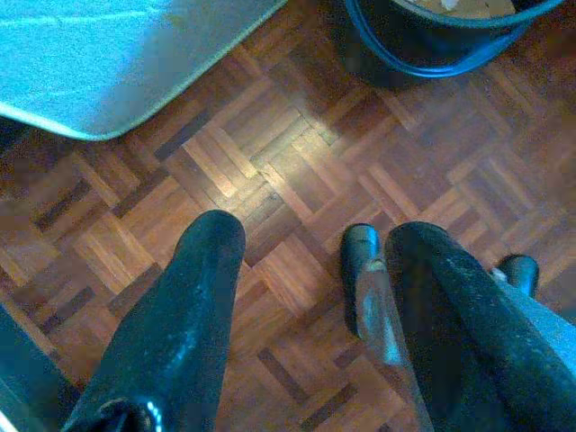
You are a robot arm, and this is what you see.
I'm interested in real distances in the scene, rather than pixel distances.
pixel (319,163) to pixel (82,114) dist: 0.375 m
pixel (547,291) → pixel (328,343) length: 0.407 m
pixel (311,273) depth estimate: 0.652 m
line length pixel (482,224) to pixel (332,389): 0.403 m
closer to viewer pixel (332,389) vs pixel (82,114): pixel (82,114)
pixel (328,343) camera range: 0.656 m
